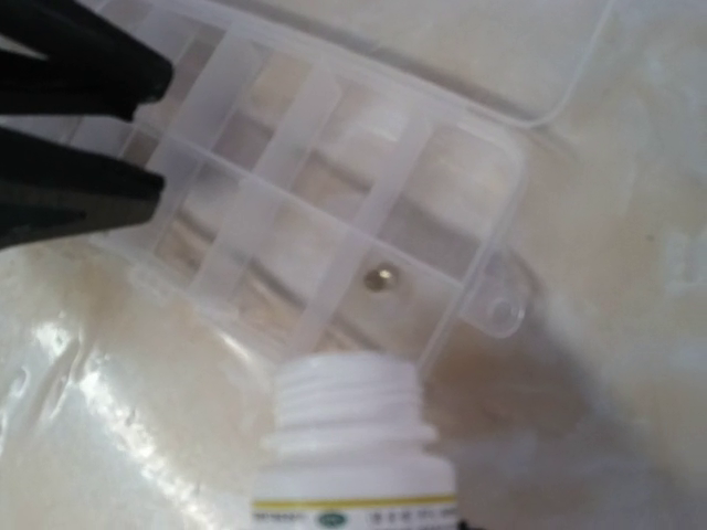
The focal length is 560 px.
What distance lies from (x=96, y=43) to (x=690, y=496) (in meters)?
0.160

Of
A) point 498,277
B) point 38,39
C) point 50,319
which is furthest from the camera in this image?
point 50,319

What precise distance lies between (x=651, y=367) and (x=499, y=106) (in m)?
0.070

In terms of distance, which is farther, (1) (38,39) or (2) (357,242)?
(2) (357,242)

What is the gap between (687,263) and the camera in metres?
0.116

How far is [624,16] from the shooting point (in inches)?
5.02

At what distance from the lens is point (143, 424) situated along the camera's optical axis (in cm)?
13.6

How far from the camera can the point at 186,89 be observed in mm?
149

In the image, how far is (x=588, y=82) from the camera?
5.00 inches

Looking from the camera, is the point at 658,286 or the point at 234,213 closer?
the point at 658,286

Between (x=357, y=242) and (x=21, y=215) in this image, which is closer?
(x=21, y=215)

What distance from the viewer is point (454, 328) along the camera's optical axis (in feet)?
0.409

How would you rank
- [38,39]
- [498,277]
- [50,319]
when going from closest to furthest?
[38,39] < [498,277] < [50,319]

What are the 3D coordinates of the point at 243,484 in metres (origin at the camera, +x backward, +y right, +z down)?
(-0.128, -0.025, 0.052)

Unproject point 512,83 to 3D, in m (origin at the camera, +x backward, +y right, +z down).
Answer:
(-0.131, 0.040, -0.044)

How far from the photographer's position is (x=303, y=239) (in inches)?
5.32

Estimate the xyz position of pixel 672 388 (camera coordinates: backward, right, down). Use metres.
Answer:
(-0.112, 0.071, 0.027)

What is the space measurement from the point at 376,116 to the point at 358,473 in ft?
0.298

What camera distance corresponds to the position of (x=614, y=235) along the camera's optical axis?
120mm

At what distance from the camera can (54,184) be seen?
0.303 ft

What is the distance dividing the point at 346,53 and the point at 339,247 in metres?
0.052

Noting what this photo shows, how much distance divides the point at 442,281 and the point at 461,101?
44 millimetres

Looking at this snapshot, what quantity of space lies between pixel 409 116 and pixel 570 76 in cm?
4.1
